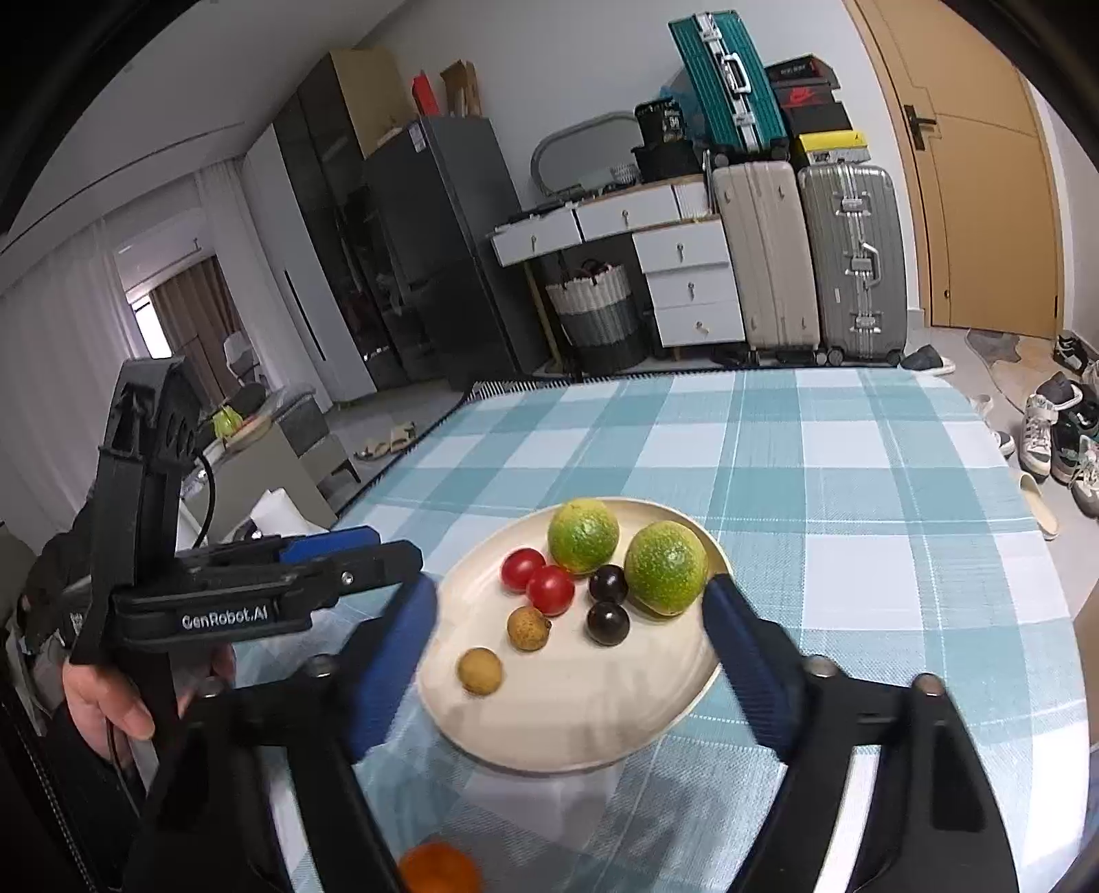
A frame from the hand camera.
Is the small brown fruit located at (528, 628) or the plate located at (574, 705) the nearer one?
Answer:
plate
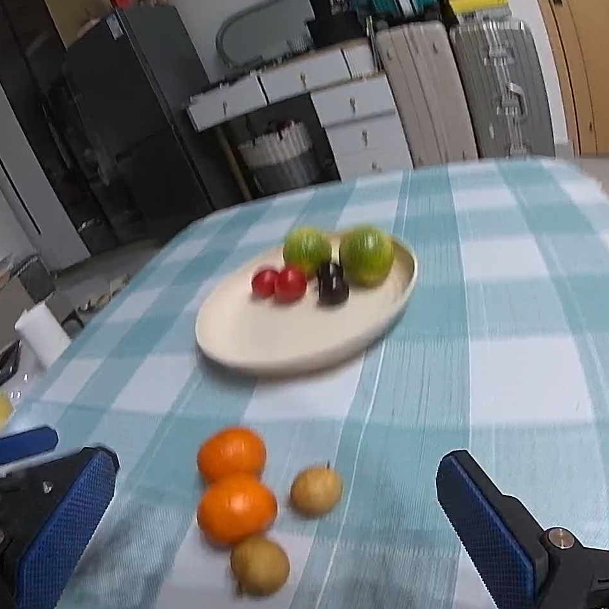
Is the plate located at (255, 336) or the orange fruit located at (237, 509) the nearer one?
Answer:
orange fruit
